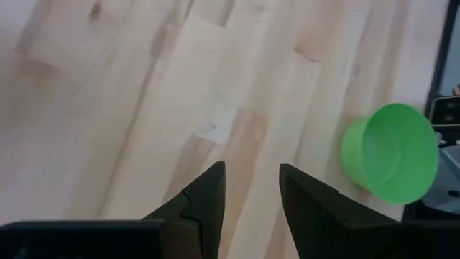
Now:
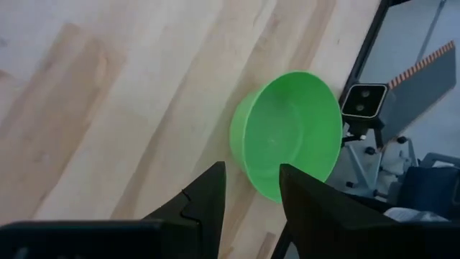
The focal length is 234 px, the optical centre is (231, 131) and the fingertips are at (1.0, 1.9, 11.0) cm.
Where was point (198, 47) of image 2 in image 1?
[309, 99]
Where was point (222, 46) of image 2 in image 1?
[324, 95]
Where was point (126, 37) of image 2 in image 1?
[267, 106]
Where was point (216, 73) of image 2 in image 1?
[323, 114]
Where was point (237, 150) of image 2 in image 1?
[353, 169]
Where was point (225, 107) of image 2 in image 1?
[333, 138]
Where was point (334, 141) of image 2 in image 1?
[430, 154]
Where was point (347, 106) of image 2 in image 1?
[435, 118]
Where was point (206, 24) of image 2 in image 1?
[311, 84]
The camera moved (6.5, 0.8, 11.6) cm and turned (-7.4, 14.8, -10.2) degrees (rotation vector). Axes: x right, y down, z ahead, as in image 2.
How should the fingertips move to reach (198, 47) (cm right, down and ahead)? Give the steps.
Same point in image 1: (309, 99)
Lens distortion: small
Corrected for the turn = (309, 99) rotated by (7.4, -14.8, 10.2) degrees = (254, 79)
Parallax in x = 254 − 198 = 56 px
Pixels from centre = 254 − 231 = 23 px
Depth = (focal length × move right − pixels from centre × move ahead) / parallax = (234 × 6.5 − 23 × 11.6) / 56 = (1521 − 266.8) / 56 = 1254.2 / 56 = 22.4 cm
Right of the camera = (x − centre x) × depth / focal length = (198 − 231) × 22.4 / 234 = -3.2 cm
Down from the camera = (y − centre y) × depth / focal length = (47 − 131) × 22.4 / 234 = -8.0 cm
Offset = (right, down, depth) − fingertips = (-3.2, -8.0, 22.4) − (1.0, 1.9, 11.0) = (-4.2, -9.9, 11.4) cm
Would the fingertips close on that exact spot? no
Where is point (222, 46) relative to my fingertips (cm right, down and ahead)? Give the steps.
Same point in image 1: (324, 95)
Lens distortion: small
Corrected for the turn = (324, 95) rotated by (7.4, -14.8, 10.2) degrees = (268, 78)
Parallax in x = 268 − 222 = 46 px
Pixels from centre = 268 − 231 = 37 px
Depth = (focal length × move right − pixels from centre × move ahead) / parallax = (234 × 6.5 − 37 × 11.6) / 46 = (1521 − 429.2) / 46 = 1091.8 / 46 = 23.7 cm
Right of the camera = (x − centre x) × depth / focal length = (222 − 231) × 23.7 / 234 = -0.9 cm
Down from the camera = (y − centre y) × depth / focal length = (46 − 131) × 23.7 / 234 = -8.6 cm
Offset = (right, down, depth) − fingertips = (-0.9, -8.6, 23.7) − (1.0, 1.9, 11.0) = (-1.9, -10.5, 12.7) cm
Would the fingertips close on that exact spot? no
